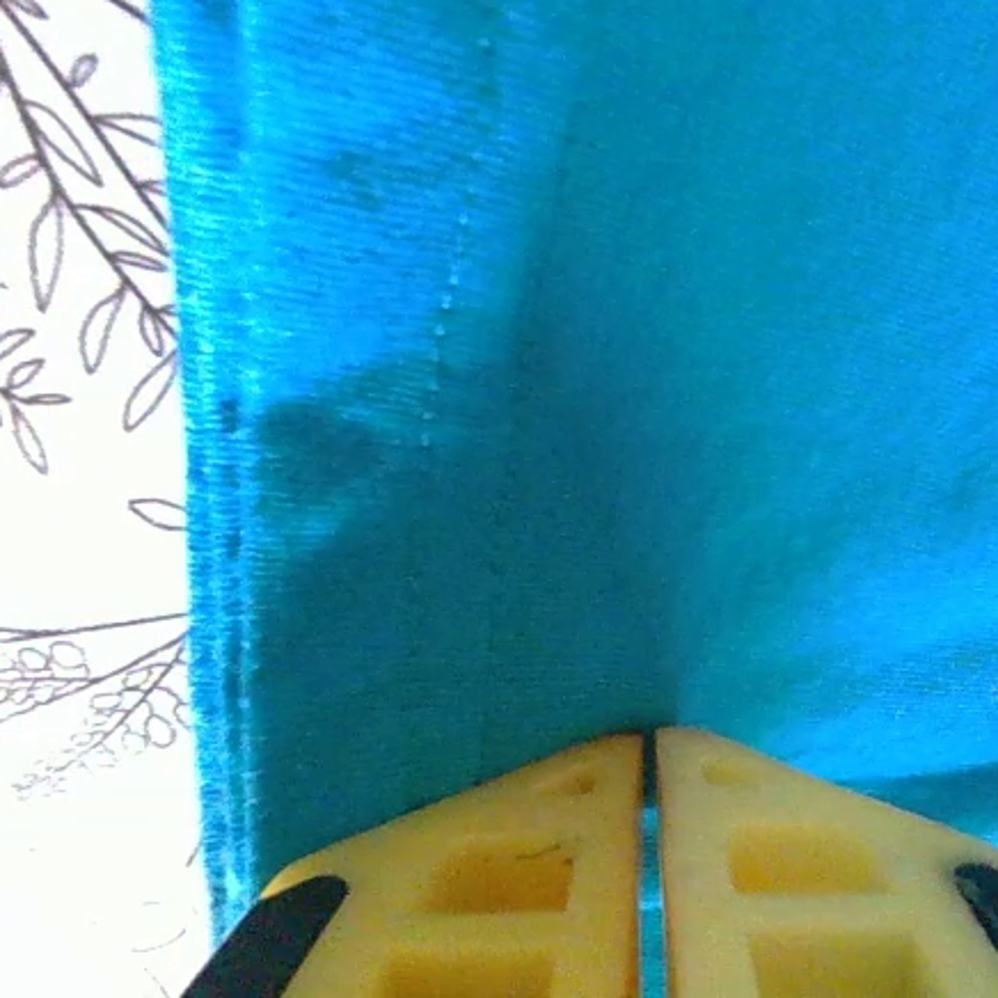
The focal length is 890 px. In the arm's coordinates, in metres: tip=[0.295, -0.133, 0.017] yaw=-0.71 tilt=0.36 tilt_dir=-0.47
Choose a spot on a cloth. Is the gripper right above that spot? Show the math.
Cloth: pixel (779, 323)
Where the gripper would land: (644, 766)
Error right in the image ≈ 0.013 m
Error up in the image ≈ 0.047 m
Image right, in the arm's axes = (cos(yaw), sin(yaw)) = (cos(-0.71), sin(-0.71)) = (0.758, -0.652)
Image up, in the arm's axes = (-sin(yaw), cos(yaw)) = (0.652, 0.758)
Move = error right × image right + error up × image up = 0.013 × (0.758, -0.652) + 0.047 × (0.652, 0.758) = (0.040, 0.027) m
Target = tip + move = (0.295, -0.133) + (0.040, 0.027) = (0.335, -0.106) m
Distance to move = √(0.040² + 0.027²) = 0.048 m
Lined up (within 0.02 m)? 0.048 ≥ 0.02, so no
